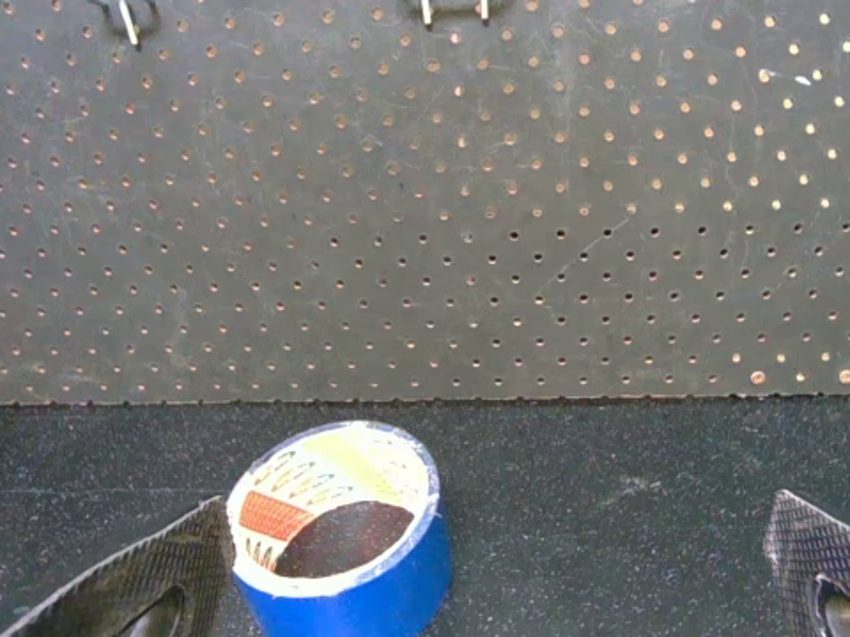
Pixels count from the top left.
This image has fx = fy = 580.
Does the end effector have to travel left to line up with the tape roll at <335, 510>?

yes

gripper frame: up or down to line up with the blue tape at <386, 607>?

Move the gripper down.

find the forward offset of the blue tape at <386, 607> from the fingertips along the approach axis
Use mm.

66 mm ahead.

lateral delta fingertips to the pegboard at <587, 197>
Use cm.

4.3 cm to the right, roughly.

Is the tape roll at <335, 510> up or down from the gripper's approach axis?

Go down.

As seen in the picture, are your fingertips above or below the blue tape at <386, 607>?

In the picture, the fingertips are above the blue tape at <386, 607>.

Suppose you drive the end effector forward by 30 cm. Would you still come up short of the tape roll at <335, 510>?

no

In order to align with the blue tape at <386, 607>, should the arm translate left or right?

My answer: left.

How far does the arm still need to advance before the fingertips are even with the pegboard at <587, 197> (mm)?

The pegboard at <587, 197>: 235 mm.

